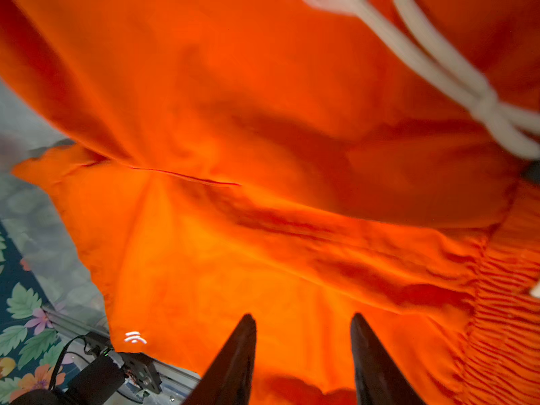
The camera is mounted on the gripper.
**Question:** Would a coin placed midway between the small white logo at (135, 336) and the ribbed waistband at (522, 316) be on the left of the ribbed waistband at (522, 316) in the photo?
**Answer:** Yes

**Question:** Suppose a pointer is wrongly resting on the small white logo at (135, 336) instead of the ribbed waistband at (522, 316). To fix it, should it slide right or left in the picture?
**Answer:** Right

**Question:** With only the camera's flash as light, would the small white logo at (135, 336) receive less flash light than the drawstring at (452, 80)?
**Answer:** Yes

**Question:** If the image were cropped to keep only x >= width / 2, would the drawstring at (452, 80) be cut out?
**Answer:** No

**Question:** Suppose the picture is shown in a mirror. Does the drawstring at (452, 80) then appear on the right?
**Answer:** No

